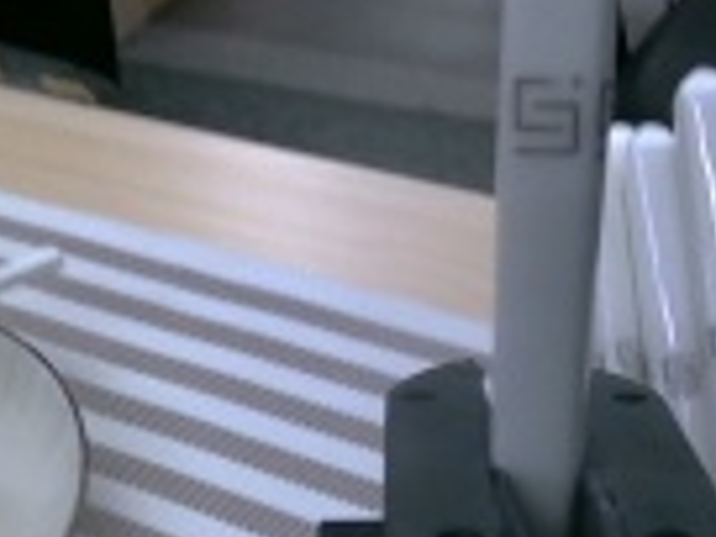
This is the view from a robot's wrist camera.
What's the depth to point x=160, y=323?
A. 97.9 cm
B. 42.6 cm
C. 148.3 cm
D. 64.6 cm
B.
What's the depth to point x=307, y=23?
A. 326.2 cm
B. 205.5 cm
B.
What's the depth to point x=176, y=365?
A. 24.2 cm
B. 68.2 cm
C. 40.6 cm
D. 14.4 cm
C.
